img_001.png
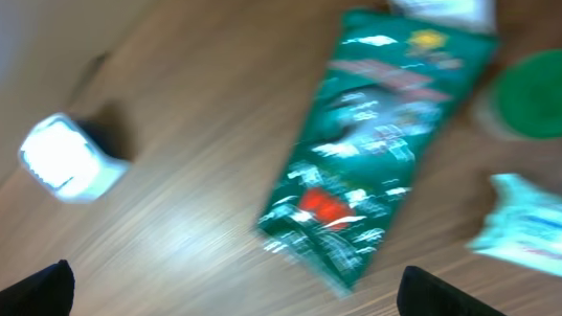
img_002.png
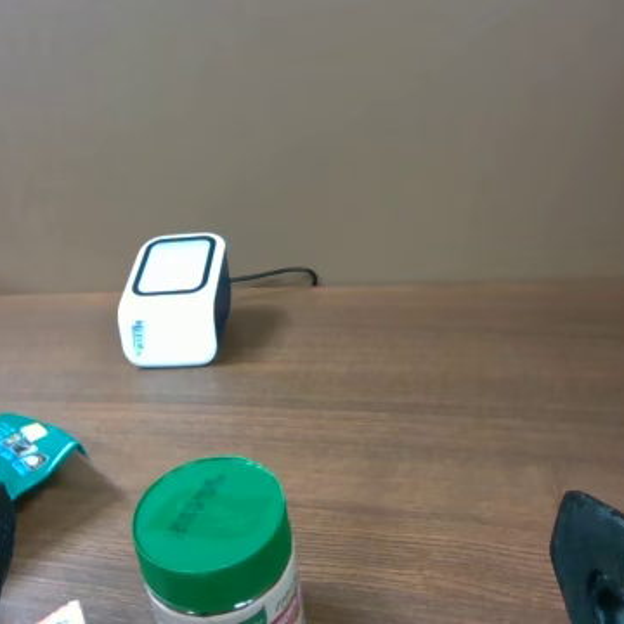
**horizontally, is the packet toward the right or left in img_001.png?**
right

